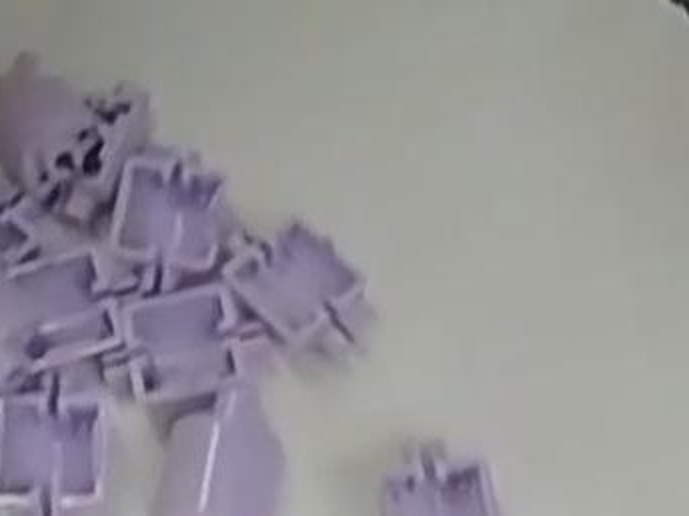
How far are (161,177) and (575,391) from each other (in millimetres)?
91

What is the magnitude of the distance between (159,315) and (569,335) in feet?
0.27

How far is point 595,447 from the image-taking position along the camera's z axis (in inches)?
10.85

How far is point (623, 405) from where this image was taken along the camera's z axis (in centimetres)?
27.6

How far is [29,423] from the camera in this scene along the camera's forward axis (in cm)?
24.4

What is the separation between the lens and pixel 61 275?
25.3cm

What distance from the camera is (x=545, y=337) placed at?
0.909ft

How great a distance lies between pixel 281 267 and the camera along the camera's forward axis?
0.26m

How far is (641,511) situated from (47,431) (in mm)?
115

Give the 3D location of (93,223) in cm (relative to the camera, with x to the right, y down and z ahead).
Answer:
(-4.8, -0.7, 26.4)

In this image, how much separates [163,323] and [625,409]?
0.09 meters

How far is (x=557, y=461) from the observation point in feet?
0.90

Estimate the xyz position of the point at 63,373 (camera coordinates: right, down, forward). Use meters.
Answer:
(-0.050, 0.021, 0.247)

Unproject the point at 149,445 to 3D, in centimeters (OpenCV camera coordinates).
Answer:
(-3.5, 3.4, 25.0)

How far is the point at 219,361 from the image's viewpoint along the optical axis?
0.25 metres

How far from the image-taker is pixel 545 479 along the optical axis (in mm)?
275

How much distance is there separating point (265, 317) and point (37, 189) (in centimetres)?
5.1
